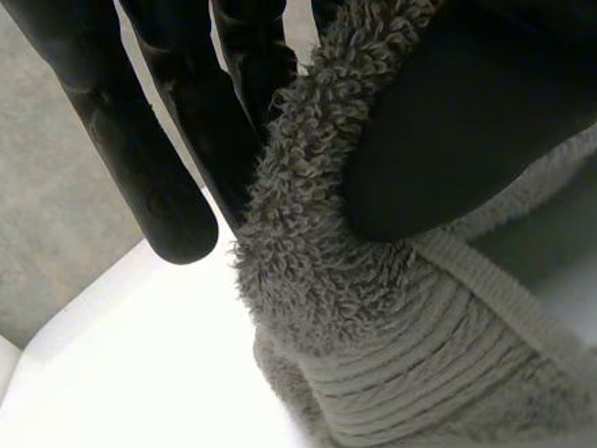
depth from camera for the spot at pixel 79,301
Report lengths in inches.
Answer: That's 25.7 in.
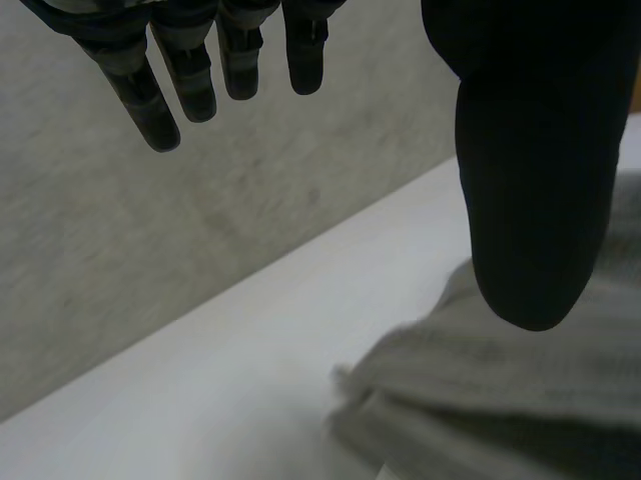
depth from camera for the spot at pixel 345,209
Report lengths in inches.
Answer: That's 30.2 in.
